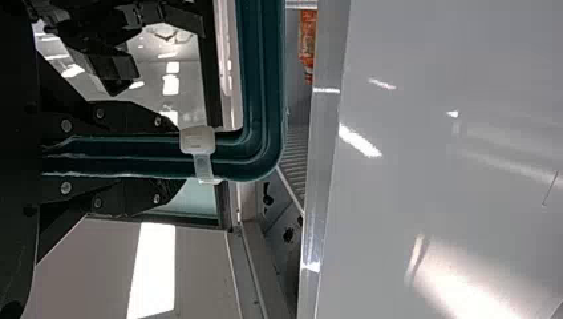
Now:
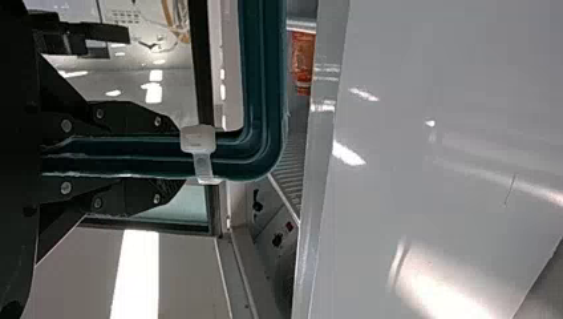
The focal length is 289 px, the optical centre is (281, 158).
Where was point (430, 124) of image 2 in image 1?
[453, 114]
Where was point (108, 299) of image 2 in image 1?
[126, 288]
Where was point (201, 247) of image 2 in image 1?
[213, 241]
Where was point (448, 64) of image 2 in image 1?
[476, 40]
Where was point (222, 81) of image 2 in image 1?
[229, 73]
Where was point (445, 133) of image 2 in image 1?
[471, 124]
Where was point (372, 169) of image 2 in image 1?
[384, 165]
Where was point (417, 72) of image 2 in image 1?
[438, 50]
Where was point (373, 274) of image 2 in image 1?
[386, 280]
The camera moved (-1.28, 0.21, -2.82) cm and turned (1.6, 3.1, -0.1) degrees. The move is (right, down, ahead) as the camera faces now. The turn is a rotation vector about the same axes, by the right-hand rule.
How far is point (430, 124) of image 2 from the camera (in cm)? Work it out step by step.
In image 1: (453, 114)
Lens distortion: small
Corrected for the turn = (453, 114) rotated by (-1.6, -3.1, 0.1) degrees = (432, 124)
Disparity in x = 432 - 430 = 2 px, too small to triangulate
Depth ≈ 24.5 cm
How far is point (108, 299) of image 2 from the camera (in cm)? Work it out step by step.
In image 1: (126, 288)
Lens distortion: small
Corrected for the turn = (126, 288) rotated by (-1.6, -3.1, 0.1) degrees = (103, 302)
Disparity in x = 103 - 108 = -5 px, too small to triangulate
Depth ≈ 185.4 cm
